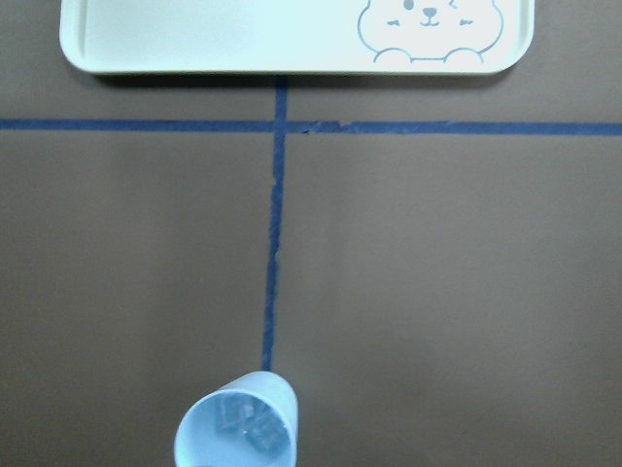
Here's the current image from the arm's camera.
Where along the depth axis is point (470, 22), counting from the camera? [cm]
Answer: 35.4 centimetres
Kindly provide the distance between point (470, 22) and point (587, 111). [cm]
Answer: 11.3 centimetres
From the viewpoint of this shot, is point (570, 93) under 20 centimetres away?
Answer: no
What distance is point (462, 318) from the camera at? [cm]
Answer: 34.9 centimetres
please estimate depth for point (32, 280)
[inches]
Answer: 15.1 inches
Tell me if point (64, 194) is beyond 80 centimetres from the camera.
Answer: no
